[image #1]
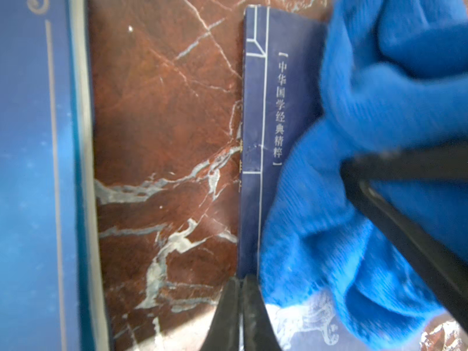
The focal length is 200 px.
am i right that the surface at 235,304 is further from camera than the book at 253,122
no
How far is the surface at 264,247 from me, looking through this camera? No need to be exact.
~4 in
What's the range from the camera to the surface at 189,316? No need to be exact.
~4 in
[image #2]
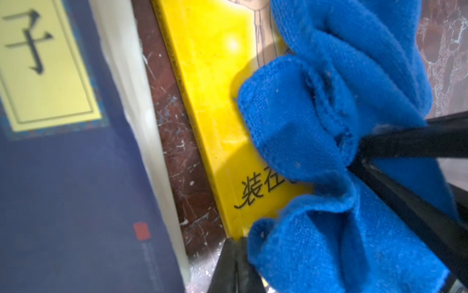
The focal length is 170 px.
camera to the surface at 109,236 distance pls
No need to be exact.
~3 in
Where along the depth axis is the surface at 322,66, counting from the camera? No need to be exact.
~4 in
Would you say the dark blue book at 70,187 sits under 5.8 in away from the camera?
yes
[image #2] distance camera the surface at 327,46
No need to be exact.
~4 in
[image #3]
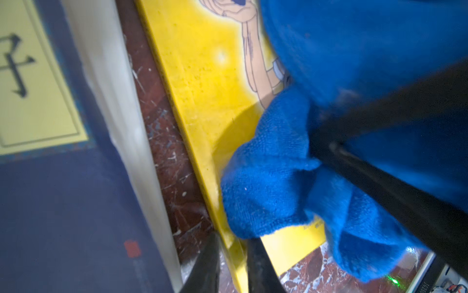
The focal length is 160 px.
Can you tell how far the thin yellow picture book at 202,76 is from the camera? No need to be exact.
~3 in
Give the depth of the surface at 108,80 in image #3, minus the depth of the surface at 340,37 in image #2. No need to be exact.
-1 in
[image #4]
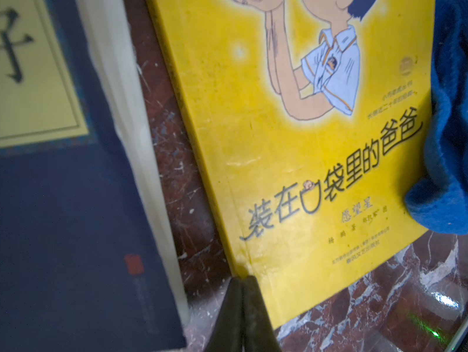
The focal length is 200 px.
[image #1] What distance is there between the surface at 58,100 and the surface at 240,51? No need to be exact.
~3 in
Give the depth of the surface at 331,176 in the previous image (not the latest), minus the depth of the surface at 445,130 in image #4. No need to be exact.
-2 in
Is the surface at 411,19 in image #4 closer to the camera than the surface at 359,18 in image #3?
no
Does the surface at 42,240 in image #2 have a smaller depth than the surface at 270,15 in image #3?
yes
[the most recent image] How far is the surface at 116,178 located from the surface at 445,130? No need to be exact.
~8 in
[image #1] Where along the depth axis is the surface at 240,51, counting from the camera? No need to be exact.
~4 in
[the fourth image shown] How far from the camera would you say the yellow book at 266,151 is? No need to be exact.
~4 in
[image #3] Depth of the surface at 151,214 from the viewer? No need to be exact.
~3 in
